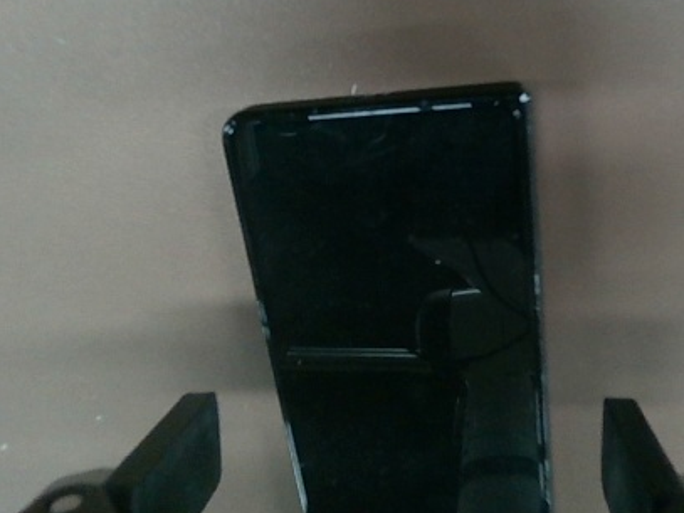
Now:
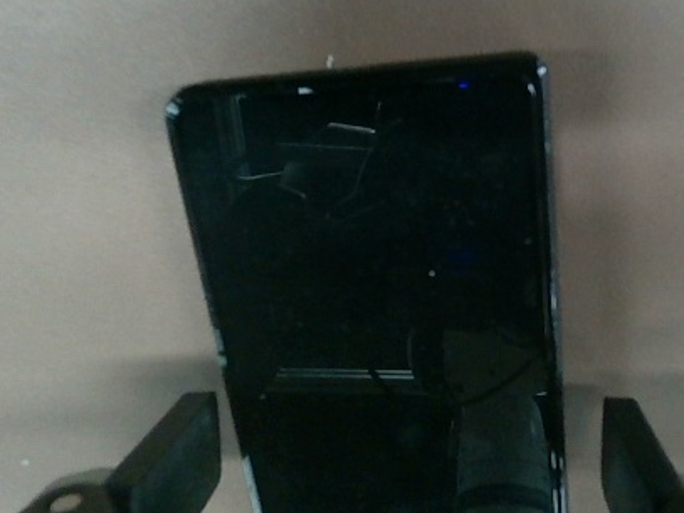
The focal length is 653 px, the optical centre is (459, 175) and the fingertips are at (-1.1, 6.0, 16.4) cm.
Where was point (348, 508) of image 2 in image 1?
[368, 454]
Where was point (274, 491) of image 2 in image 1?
[307, 439]
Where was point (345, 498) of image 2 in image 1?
[365, 445]
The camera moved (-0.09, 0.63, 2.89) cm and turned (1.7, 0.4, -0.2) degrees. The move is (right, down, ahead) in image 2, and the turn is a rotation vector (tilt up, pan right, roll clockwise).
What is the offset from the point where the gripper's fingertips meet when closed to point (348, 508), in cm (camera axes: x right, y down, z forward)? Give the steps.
Match in image 1: (368, 454)
Lens distortion: small
With the camera's turn undone = (368, 454) rotated by (-1.7, -0.4, 0.2) degrees = (361, 477)
Disparity in y = 477 - 508 = -31 px
Pixels from centre = 477 - 175 = 302 px
Depth = (focal length * move down - pixels from centre * move ahead) / disparity = (653 * 0.63 - 302 * 2.89) / (-31) = (411.39 - 872.78) / (-31) = -461.39 / (-31) = 14.9 cm
Right of the camera = (x - centre x) * depth / focal length = (348 - 459) * 14.9 / 653 = -2.5 cm
Down from the camera = (y - centre y) * depth / focal length = (508 - 175) * 14.9 / 653 = 7.6 cm
Offset = (right, down, depth) - fingertips = (-2.5, 7.6, 14.9) - (-1.1, 6.0, 16.4) = (-1.4, 1.6, -1.5) cm
Between the fingers? maybe
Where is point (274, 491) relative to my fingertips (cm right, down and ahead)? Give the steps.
Match in image 1: (307, 439)
Lens distortion: small
With the camera's turn undone = (307, 439) rotated by (-1.7, -0.4, 0.2) degrees = (299, 462)
Disparity in y = 462 - 491 = -29 px
Pixels from centre = 462 - 175 = 287 px
Depth = (focal length * move down - pixels from centre * move ahead) / disparity = (653 * 0.63 - 287 * 2.89) / (-29) = (411.39 - 829.43) / (-29) = -418.04 / (-29) = 14.4 cm
Right of the camera = (x - centre x) * depth / focal length = (274 - 459) * 14.4 / 653 = -4.1 cm
Down from the camera = (y - centre y) * depth / focal length = (491 - 175) * 14.4 / 653 = 7.0 cm
Offset = (right, down, depth) - fingertips = (-4.1, 7.0, 14.4) - (-1.1, 6.0, 16.4) = (-3.0, 1.0, -2.0) cm
Between the fingers? maybe
